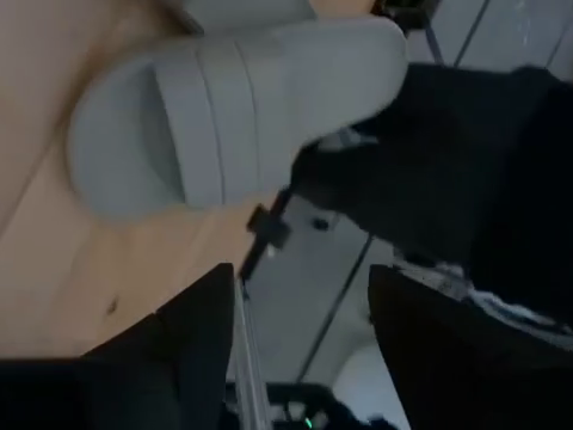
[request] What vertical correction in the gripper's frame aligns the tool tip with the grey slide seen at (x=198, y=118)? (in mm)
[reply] up by 34
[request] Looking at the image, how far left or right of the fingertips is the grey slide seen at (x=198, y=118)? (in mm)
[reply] left by 48
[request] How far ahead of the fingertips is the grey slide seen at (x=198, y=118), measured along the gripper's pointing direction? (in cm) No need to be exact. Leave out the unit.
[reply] 12
